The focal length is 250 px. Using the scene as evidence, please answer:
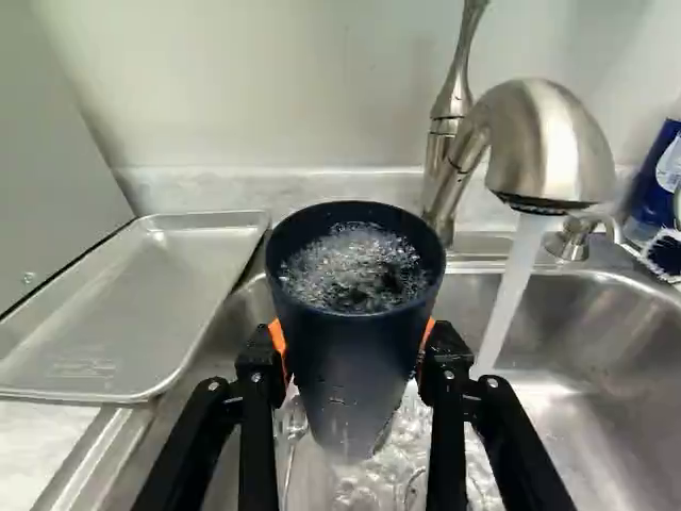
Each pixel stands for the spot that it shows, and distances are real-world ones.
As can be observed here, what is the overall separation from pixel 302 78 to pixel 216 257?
0.28 meters

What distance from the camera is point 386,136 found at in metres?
0.39

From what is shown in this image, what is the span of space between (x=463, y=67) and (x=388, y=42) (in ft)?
0.43

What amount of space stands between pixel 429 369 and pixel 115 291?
39.7 cm

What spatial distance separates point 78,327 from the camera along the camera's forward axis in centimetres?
27.7

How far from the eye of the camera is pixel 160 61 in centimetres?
35.0

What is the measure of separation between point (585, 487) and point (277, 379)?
45.4 centimetres

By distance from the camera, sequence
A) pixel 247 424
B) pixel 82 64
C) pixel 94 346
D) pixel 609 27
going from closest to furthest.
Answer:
pixel 247 424 < pixel 94 346 < pixel 609 27 < pixel 82 64

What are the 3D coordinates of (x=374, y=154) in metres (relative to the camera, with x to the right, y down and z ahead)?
(0.038, -0.177, 0.409)

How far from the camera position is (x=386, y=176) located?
1.330 feet

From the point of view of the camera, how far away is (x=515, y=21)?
0.30 m

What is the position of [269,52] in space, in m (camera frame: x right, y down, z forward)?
(-0.108, -0.286, 0.339)

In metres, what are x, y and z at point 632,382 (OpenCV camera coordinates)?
(0.376, 0.156, 0.325)

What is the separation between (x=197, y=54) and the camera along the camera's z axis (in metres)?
0.34

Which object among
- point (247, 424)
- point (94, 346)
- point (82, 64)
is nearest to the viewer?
point (247, 424)

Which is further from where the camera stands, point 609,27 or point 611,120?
point 611,120

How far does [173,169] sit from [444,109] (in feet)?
1.40

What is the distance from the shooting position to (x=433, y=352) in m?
0.13

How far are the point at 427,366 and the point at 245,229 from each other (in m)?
0.40

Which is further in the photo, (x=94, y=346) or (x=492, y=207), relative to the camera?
(x=492, y=207)

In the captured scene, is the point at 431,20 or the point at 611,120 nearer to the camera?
the point at 431,20

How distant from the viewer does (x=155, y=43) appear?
0.34 meters

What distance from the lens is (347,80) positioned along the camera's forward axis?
35.3cm
